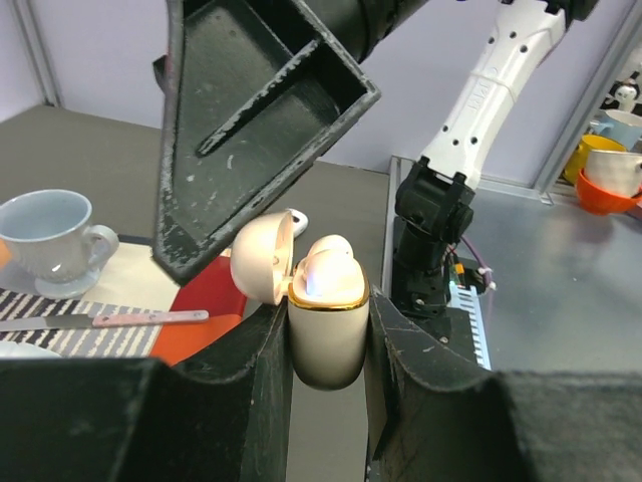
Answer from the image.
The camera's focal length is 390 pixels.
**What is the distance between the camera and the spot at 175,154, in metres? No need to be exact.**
0.11 m

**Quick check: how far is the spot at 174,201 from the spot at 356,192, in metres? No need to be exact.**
0.58 m

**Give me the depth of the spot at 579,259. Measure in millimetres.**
614 mm

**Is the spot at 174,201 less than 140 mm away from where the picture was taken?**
yep

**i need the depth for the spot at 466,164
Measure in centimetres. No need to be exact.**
43 cm

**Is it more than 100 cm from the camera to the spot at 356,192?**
nope

